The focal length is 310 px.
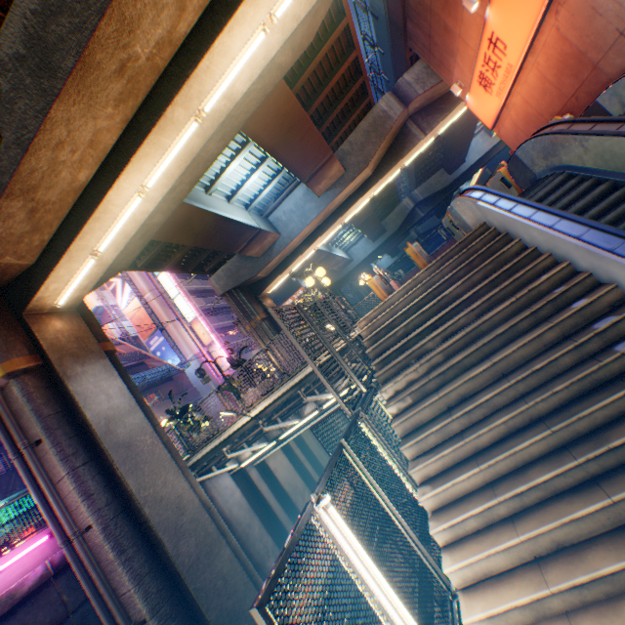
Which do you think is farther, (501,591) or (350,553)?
(501,591)

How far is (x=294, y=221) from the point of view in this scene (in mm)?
19469

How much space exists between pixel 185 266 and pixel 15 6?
536 inches

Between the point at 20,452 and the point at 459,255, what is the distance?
12.1m

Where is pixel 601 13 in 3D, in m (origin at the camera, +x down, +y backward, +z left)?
(-6.44, -6.72, -6.21)

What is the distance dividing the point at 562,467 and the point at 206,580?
9040 mm

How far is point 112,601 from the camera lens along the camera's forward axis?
7.24 metres

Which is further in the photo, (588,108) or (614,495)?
(588,108)

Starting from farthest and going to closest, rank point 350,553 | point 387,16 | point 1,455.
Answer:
point 1,455 > point 387,16 > point 350,553

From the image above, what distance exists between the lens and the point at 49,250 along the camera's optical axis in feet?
28.2

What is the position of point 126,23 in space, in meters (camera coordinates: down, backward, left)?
(-5.34, -5.79, 3.44)

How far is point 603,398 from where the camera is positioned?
3783 millimetres

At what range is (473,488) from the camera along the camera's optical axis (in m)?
4.34

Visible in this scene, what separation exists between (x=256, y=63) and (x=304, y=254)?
13978 mm

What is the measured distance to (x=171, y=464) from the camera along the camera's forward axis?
377 inches

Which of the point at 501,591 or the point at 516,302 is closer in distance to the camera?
the point at 501,591

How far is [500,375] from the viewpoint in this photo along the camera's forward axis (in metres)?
5.03

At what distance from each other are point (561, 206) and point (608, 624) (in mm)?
6838

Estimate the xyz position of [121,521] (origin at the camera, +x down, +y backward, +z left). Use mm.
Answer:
(5378, -8023, 4902)

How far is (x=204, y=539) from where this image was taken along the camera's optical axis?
8883 millimetres

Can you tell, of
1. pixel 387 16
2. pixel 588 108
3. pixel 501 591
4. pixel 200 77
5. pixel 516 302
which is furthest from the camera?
pixel 387 16

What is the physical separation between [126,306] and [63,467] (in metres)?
31.3

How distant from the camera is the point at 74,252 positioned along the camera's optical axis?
8.55 m
